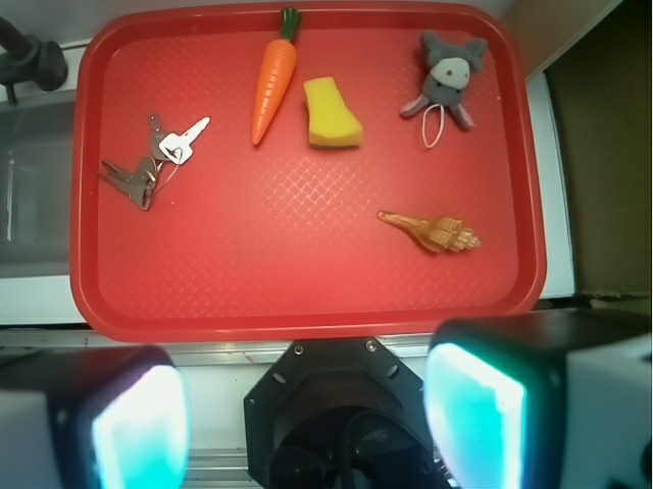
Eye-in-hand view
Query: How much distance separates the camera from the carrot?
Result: 28.8 centimetres
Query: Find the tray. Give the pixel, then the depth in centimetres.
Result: (x=307, y=306), 29.1 centimetres
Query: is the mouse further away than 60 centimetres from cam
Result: Nope
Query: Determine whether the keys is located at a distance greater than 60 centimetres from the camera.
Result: Nope
